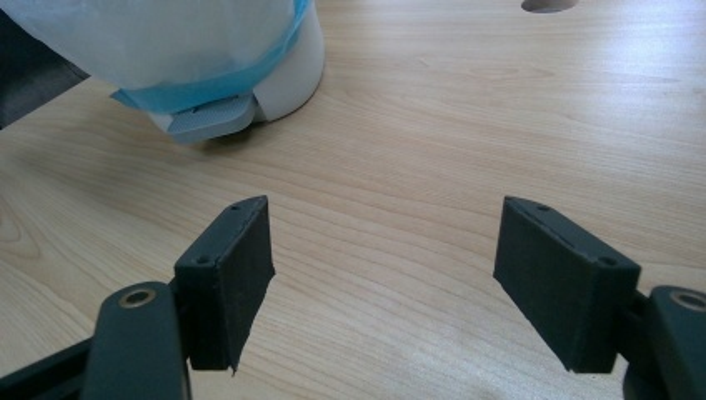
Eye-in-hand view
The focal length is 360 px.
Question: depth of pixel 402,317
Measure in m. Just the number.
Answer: 0.166

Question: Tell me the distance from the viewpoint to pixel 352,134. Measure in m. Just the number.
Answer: 0.272

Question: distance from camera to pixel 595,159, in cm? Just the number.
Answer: 20.4

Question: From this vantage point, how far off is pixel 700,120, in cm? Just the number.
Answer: 20.6

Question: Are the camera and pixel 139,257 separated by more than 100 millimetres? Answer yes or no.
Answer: yes

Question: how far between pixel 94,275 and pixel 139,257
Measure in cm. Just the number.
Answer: 3.0

